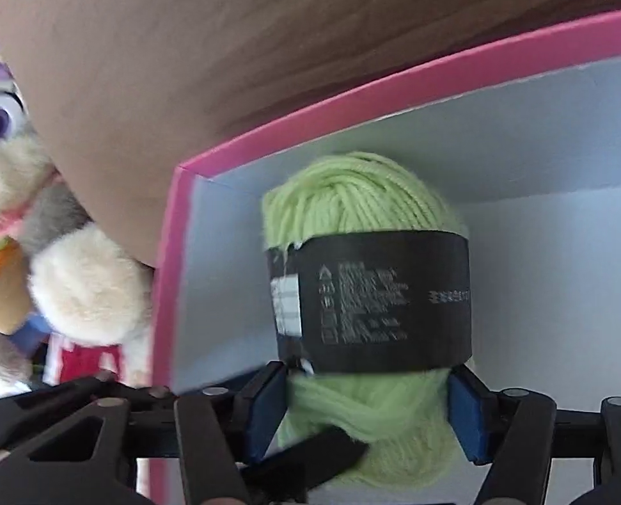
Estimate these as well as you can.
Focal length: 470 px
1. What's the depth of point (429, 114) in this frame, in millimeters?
123
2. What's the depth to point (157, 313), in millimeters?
172
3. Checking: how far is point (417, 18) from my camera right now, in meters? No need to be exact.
0.11
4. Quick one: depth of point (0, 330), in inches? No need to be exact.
15
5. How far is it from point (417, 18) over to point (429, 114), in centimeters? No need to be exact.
3
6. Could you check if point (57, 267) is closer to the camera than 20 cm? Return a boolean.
false
